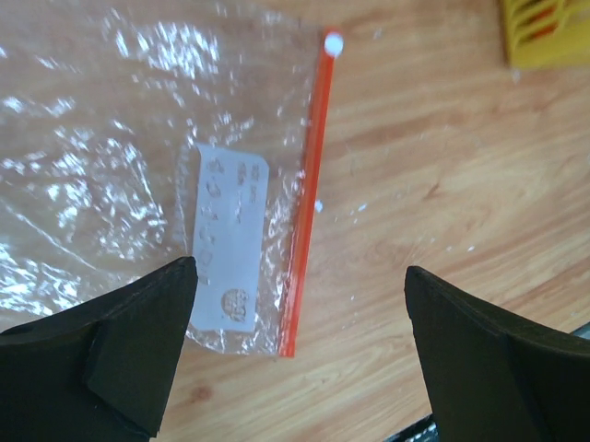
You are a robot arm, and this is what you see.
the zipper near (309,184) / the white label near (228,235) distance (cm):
7.7
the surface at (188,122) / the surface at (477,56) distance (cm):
28.0
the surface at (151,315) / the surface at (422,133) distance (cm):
29.3
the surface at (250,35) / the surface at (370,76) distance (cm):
10.6
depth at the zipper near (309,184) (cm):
29.6
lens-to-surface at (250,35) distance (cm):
27.7
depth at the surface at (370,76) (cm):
31.0
